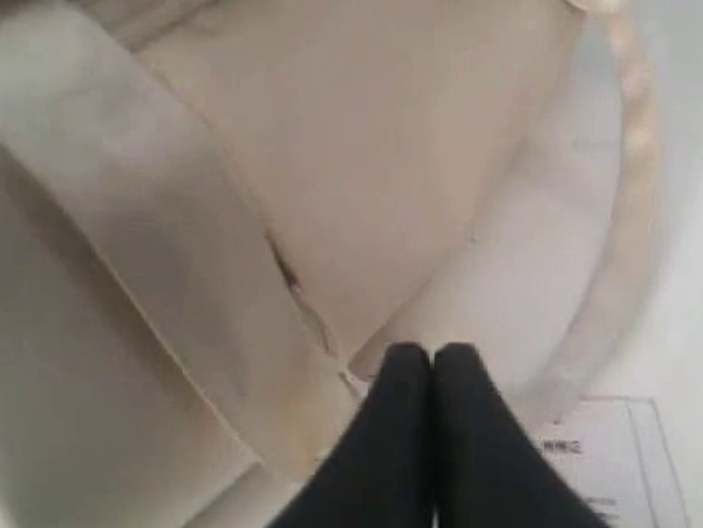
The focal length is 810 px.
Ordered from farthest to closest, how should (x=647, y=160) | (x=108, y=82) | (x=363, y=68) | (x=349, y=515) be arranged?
(x=647, y=160), (x=363, y=68), (x=108, y=82), (x=349, y=515)

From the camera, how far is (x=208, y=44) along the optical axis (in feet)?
0.60

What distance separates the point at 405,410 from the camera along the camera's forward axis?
0.10 m

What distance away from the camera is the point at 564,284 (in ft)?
0.94

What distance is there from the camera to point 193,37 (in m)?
0.18

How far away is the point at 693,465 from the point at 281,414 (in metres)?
0.13

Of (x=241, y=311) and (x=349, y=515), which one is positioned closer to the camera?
(x=349, y=515)

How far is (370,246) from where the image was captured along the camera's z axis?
0.742 ft

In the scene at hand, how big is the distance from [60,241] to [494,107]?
0.18m

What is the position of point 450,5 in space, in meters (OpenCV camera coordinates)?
(0.032, -0.085, 0.263)

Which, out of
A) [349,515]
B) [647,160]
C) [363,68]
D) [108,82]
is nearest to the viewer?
[349,515]

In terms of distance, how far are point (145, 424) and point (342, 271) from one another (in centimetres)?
7.0

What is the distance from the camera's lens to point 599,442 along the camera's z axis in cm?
24.8

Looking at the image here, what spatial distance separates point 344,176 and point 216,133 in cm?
4.7

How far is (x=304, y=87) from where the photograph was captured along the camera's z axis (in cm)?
20.6

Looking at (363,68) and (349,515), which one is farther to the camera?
(363,68)

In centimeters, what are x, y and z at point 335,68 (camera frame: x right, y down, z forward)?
(-0.4, -5.2, 21.5)

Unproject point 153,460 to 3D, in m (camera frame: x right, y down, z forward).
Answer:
(-0.038, 0.038, 0.169)

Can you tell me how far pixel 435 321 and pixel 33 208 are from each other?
0.527 feet

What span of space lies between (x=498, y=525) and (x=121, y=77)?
4.65 inches

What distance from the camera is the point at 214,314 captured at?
0.560 feet

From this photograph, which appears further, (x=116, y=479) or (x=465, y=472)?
(x=116, y=479)

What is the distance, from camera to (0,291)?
5.58 inches
